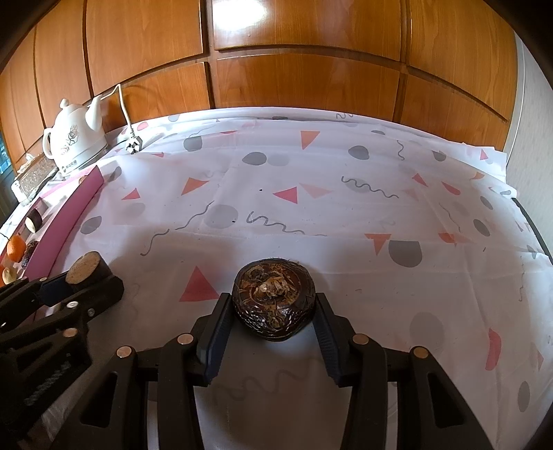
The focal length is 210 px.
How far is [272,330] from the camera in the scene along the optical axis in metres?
0.10

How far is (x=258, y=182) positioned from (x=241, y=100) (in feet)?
0.89

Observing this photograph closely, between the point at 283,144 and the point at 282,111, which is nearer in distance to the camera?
the point at 283,144

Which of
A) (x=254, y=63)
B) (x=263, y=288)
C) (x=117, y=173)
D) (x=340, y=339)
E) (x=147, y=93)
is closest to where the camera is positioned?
(x=340, y=339)

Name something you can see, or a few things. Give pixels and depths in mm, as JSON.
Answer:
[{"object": "dark brown wrinkled round fruit", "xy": [274, 301], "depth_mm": 101}]

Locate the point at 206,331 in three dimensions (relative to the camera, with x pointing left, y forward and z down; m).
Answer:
(0.027, 0.081, 0.038)

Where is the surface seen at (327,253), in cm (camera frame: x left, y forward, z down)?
(-4.0, 14.9, 0.8)

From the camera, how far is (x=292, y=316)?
99mm

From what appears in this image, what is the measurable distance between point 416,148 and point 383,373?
0.31 meters

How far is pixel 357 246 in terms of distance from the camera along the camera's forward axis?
152 millimetres

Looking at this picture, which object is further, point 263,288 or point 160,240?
point 160,240

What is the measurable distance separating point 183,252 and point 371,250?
141mm

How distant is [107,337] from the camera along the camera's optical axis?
0.318 feet

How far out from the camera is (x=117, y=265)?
0.449ft

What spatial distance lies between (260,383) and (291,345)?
26mm

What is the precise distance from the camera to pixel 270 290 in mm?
103

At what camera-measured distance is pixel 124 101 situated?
13.77 inches

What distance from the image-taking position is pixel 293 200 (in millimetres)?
195
